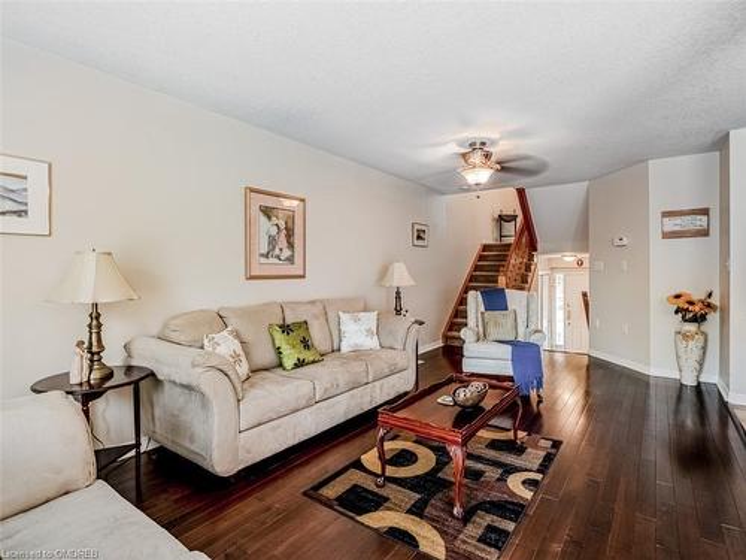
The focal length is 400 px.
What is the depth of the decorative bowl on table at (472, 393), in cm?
243.7
